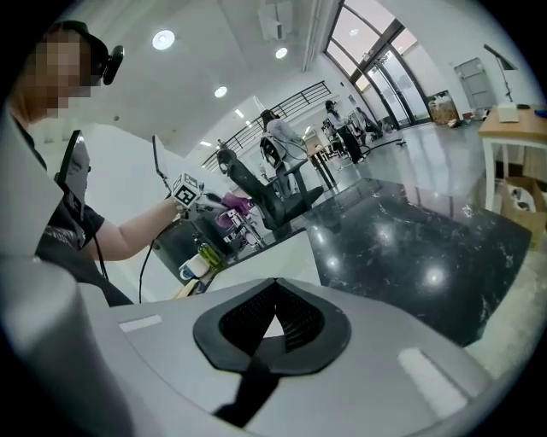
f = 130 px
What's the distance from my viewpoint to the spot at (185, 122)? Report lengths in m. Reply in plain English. The camera is 3.62 m from the spot at (185, 122).
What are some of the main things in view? People, office chair, black glossy tabletop, desk lamp, glass doors
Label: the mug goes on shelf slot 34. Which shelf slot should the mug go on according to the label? The mug should go on shelf slot 34.
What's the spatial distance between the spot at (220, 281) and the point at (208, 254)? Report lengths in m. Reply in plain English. approx 0.16 m
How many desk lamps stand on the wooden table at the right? One
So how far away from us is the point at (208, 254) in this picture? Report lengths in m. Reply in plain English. Estimated at 0.55 m.
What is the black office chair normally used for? It is normally used for sitting on, usually at a desk.
